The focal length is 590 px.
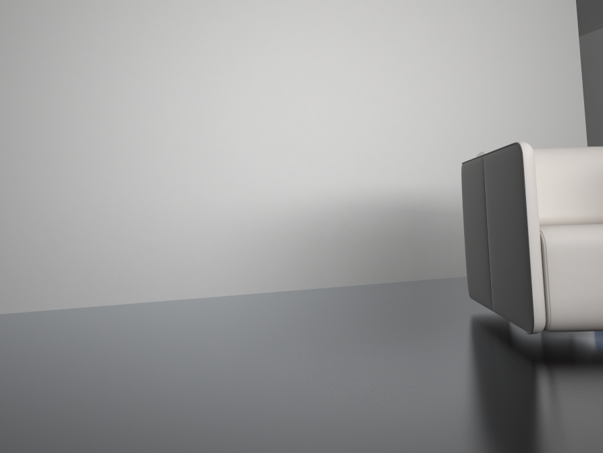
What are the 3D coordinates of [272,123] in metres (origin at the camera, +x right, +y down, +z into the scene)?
(-0.17, -0.62, 3.52)

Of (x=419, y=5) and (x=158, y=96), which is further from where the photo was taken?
(x=419, y=5)

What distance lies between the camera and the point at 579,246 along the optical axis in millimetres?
1864

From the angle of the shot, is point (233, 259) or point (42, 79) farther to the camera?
point (233, 259)

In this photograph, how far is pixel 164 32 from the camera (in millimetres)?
3277

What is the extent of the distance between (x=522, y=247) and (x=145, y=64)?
2.28m

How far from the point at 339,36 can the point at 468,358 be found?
2.46 metres

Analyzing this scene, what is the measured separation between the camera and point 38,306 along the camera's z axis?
3.08m

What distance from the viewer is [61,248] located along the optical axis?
3.11 metres

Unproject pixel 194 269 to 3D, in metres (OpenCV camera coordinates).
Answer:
(-0.59, 0.23, 3.36)

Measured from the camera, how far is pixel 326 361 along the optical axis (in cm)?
186

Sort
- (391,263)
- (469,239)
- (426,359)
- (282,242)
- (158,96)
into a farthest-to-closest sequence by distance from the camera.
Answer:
(391,263), (282,242), (158,96), (469,239), (426,359)

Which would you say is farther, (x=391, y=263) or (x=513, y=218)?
(x=391, y=263)

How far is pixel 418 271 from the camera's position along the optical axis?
154 inches

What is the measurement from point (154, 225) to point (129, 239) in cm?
15

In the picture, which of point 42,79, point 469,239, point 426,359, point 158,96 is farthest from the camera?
point 158,96

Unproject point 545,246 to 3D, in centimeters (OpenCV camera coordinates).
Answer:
(77, 6, 188)

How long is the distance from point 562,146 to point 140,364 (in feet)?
11.9

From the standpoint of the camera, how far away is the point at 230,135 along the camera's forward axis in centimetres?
343

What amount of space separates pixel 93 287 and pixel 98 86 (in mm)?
1061

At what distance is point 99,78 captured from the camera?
316 centimetres

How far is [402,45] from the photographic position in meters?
3.86

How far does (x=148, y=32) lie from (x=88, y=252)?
1.25 meters
